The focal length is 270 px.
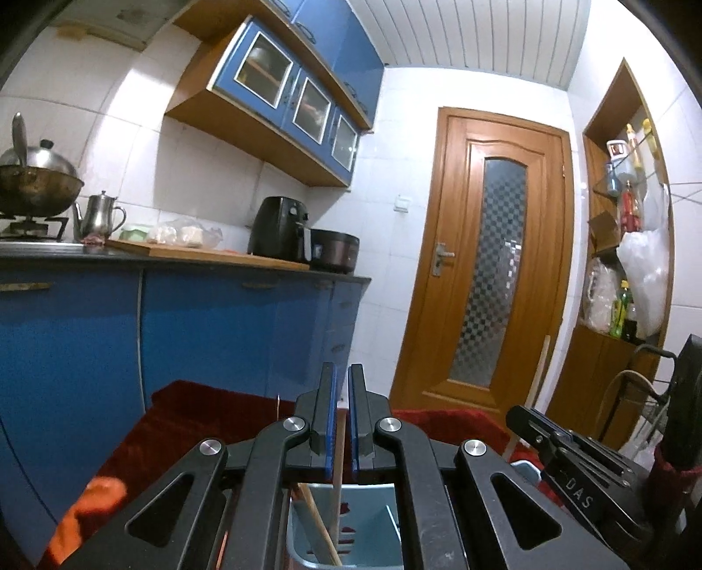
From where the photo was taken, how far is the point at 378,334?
154.9 cm

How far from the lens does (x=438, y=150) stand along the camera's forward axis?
53.27 inches

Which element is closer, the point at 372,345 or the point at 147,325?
the point at 147,325

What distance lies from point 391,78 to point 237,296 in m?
1.818

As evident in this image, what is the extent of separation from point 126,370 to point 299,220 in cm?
91.6

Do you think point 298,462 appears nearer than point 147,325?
Yes

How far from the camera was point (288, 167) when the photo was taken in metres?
1.326

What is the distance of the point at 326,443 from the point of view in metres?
0.074

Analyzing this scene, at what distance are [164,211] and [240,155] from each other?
485 millimetres

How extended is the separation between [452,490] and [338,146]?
1.553 metres

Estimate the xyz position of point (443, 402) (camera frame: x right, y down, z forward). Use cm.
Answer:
(56.1, 58.2, 139.1)

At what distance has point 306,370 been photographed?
114.5 centimetres

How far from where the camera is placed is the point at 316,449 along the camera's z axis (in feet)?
0.239

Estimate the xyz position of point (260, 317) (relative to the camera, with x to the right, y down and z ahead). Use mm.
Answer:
(-257, 52, 802)

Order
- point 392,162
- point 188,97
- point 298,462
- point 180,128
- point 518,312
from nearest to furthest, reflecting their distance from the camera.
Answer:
point 298,462 < point 188,97 < point 180,128 < point 518,312 < point 392,162

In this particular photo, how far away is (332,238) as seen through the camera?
1.349 metres

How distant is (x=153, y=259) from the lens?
16.38 inches

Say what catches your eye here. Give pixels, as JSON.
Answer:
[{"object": "leaning brown wooden chopstick", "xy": [318, 526]}]
